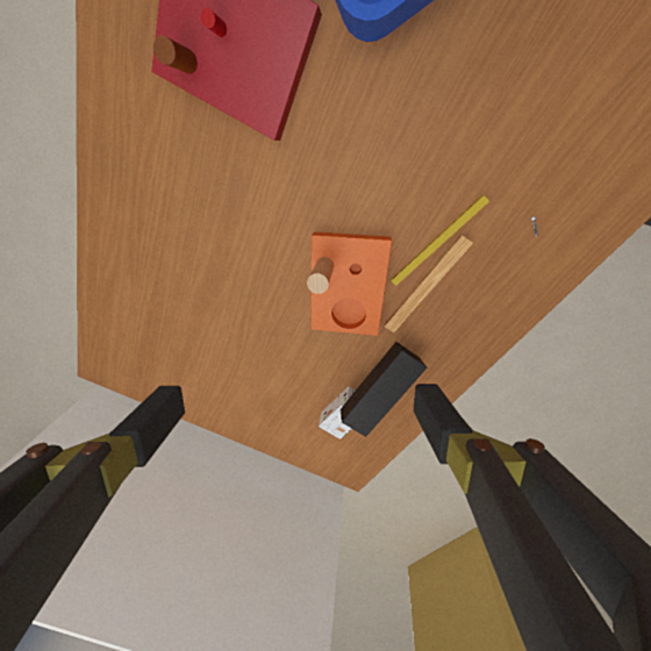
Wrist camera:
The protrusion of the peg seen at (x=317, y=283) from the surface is 5.7 cm.
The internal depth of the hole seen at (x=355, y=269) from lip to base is 1.2 cm.
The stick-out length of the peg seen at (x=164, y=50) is 3.7 cm.
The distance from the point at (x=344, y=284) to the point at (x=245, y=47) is 24.3 cm.
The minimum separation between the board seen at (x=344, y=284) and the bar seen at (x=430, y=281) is 0.8 cm.
